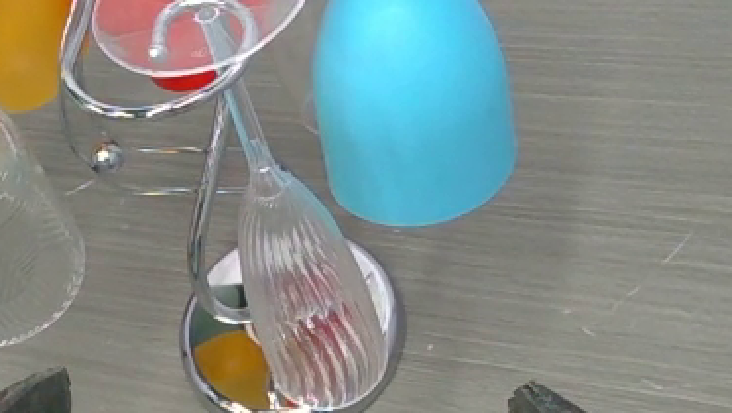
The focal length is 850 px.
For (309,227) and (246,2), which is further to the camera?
(309,227)

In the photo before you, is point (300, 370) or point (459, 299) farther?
point (459, 299)

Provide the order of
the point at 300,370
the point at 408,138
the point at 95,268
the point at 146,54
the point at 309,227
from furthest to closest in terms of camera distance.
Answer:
the point at 95,268 > the point at 300,370 > the point at 408,138 > the point at 309,227 > the point at 146,54

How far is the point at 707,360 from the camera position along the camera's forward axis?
19.86 inches

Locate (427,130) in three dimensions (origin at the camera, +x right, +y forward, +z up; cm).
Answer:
(2.3, 33.7, 2.8)

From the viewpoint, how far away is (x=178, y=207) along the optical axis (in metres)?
0.63

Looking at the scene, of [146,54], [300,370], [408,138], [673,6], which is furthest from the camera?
[673,6]

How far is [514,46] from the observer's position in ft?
2.19

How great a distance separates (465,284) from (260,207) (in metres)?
0.28

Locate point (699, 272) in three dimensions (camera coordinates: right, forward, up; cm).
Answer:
(20.3, 53.7, -4.2)

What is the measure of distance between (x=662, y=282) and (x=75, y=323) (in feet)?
1.29

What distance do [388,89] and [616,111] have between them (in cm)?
33.5

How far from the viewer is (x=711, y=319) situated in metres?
0.52

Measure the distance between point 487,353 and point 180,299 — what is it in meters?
0.21

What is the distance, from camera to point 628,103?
622 millimetres

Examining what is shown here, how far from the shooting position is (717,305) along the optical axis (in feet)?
1.72

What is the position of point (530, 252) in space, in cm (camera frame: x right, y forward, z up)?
(10.6, 56.4, -3.1)

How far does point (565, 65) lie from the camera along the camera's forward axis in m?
0.65

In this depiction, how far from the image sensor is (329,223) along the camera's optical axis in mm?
324

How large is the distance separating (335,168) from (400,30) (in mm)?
75

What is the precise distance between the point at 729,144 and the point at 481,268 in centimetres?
18.5

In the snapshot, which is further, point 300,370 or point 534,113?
point 534,113

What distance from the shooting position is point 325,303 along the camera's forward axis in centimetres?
34.3
